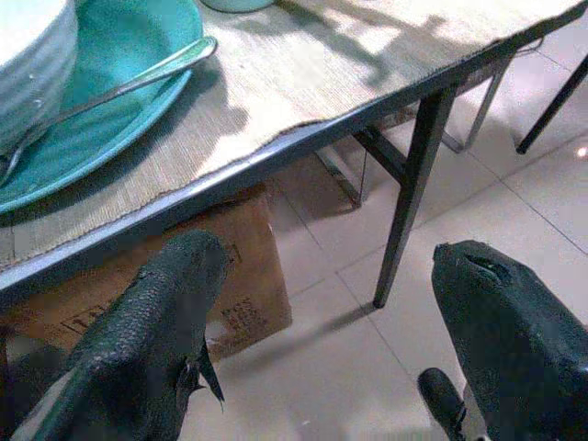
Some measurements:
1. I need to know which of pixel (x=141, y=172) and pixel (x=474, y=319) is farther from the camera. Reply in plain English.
Pixel (x=141, y=172), it's more distant.
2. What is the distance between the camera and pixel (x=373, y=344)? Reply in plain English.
799 millimeters from the camera.
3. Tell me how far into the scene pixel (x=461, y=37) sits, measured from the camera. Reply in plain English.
Roughly 241 millimeters.
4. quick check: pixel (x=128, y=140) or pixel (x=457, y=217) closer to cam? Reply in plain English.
The closer one is pixel (x=128, y=140).
